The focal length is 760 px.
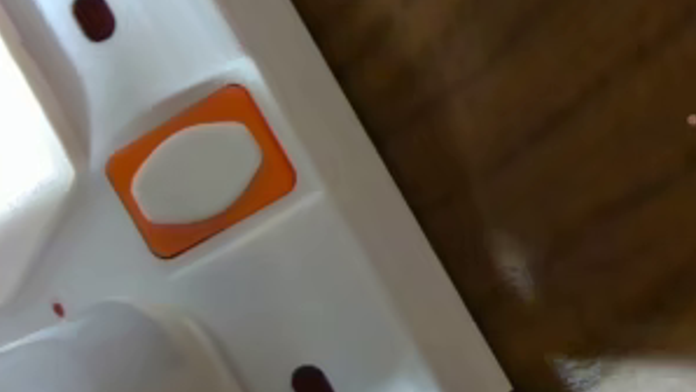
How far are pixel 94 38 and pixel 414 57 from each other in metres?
0.04

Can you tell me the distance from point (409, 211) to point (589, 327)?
0.101ft

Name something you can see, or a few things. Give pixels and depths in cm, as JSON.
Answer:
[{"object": "socket", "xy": [68, 269], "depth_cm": 11.1}]

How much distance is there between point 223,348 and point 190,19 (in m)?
0.04

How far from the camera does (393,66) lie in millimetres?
108

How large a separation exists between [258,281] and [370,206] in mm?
18

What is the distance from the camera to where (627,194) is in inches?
3.76

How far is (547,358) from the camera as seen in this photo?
0.351 ft

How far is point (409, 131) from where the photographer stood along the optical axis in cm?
10.9

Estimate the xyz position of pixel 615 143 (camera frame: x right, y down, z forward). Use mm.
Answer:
(35, -7, 95)

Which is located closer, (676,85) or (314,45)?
(676,85)

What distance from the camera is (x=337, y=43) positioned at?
111 millimetres

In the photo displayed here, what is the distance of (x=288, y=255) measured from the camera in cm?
10.0

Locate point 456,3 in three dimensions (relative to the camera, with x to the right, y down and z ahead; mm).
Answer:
(15, -26, 101)

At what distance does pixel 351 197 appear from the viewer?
4.01 inches

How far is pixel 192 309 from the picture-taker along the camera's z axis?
0.10 metres
